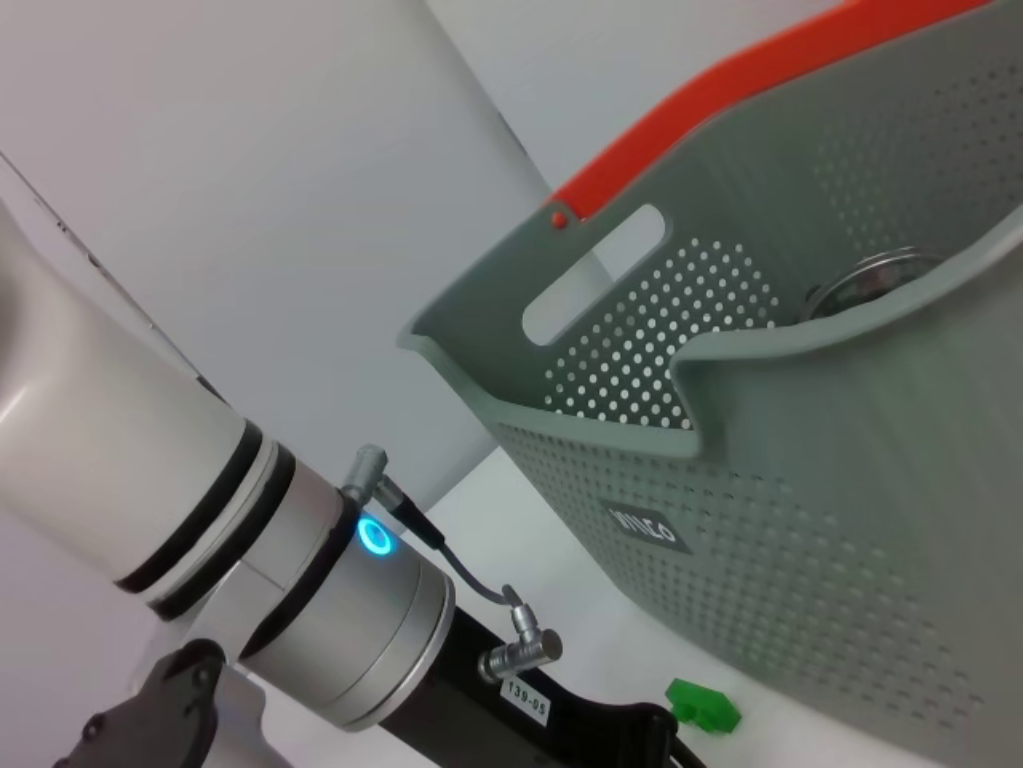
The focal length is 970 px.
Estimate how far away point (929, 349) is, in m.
0.207
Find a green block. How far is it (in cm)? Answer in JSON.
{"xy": [700, 708], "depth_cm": 41.2}
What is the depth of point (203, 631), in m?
0.274
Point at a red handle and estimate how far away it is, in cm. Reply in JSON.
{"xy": [857, 24], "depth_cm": 46.1}
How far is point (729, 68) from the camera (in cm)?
53.1
